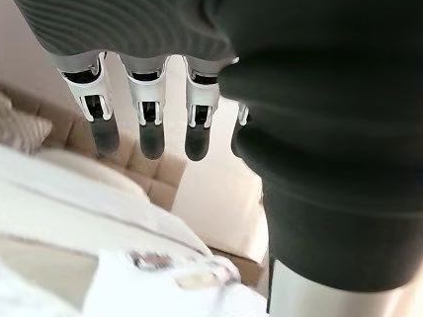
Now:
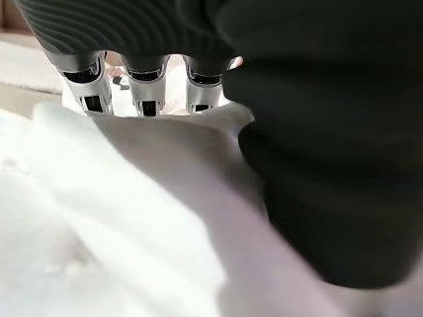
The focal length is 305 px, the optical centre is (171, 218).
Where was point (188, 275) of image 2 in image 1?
out of view
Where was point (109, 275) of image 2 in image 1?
out of view
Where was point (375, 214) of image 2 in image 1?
on the gripper
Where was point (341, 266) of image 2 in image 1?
on the gripper
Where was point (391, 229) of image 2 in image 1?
on the gripper
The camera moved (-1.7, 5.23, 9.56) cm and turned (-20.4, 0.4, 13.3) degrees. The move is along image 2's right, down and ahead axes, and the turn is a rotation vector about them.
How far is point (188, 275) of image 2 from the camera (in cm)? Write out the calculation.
Match in image 1: out of view, so can't triangulate
Depth ≈ 7.1 cm
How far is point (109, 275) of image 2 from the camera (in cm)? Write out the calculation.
Match in image 1: out of view, so can't triangulate
Depth ≈ 9.3 cm
